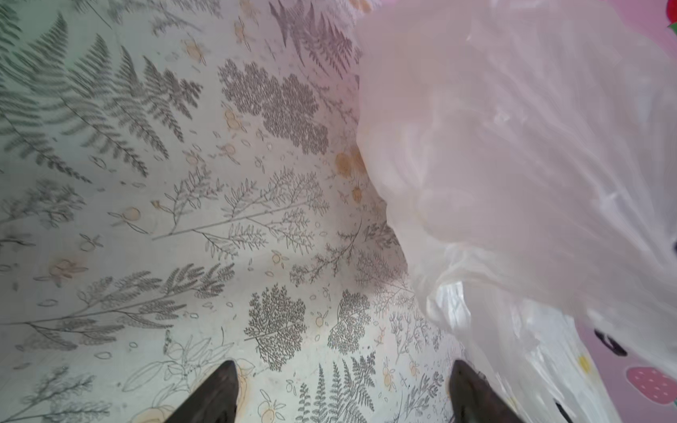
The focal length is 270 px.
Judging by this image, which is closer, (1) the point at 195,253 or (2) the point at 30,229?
(2) the point at 30,229

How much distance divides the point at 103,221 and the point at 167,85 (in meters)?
0.107

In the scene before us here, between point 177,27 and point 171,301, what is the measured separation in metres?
0.205

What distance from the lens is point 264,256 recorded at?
0.232 meters

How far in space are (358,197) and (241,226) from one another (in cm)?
16.3

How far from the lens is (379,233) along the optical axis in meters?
0.360

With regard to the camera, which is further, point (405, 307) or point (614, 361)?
point (614, 361)

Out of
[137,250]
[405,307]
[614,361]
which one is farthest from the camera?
[614,361]

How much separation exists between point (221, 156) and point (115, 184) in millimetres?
74

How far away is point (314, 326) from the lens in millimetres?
251

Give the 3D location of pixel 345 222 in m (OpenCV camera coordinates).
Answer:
(0.008, 0.013, 0.318)

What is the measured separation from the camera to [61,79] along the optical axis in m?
0.168

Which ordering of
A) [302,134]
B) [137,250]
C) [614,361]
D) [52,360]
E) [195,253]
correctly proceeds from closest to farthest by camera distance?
1. [52,360]
2. [137,250]
3. [195,253]
4. [302,134]
5. [614,361]

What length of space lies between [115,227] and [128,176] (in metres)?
0.032

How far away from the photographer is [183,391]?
17.0 centimetres

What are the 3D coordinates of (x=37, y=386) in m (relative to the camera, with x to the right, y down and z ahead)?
(-0.146, 0.079, 0.131)

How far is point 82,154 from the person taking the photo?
0.543 feet

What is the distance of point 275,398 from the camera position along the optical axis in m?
0.209

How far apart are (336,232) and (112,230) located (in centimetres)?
19.2

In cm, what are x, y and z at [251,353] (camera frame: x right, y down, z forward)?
(-6.7, 10.2, 20.5)

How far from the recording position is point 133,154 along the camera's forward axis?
0.184 metres

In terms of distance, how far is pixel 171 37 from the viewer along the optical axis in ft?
0.733

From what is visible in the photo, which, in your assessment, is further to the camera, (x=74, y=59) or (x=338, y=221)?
(x=338, y=221)
